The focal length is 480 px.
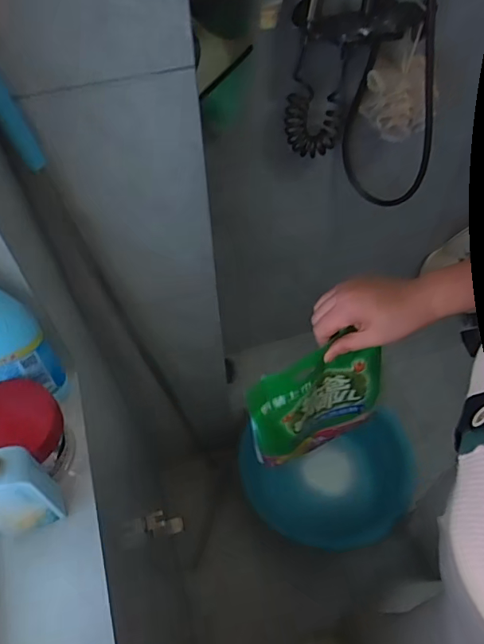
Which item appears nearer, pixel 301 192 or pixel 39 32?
pixel 39 32

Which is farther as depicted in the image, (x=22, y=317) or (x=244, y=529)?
(x=244, y=529)

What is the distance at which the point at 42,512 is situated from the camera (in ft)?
1.674

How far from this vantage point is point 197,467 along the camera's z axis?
1404mm

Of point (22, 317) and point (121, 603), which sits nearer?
point (22, 317)

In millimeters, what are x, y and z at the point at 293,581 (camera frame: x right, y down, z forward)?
(138, 699, 1301)

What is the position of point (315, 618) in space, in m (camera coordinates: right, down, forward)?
(0.190, 0.768, 1.248)

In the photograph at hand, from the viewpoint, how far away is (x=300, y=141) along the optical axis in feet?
3.432

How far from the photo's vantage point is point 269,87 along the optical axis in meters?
0.991

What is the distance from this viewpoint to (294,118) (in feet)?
3.393

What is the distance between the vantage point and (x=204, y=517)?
1.349 meters

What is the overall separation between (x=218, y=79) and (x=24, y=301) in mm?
557

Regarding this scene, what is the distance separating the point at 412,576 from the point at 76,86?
4.434 feet

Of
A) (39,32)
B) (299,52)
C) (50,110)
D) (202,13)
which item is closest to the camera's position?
(39,32)

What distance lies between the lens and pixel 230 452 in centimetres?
143.3

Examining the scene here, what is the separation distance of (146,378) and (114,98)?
2.002 feet

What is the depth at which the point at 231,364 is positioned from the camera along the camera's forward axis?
1657 mm

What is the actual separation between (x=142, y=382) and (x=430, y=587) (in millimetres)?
920

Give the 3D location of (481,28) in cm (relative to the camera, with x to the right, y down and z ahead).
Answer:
(55.6, -68.3, 112.3)

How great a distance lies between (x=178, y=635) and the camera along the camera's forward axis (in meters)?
1.193

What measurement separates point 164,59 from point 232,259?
32.80 inches

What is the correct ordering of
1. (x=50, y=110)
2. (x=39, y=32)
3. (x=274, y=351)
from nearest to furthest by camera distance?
(x=39, y=32)
(x=50, y=110)
(x=274, y=351)

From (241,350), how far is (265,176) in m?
0.661
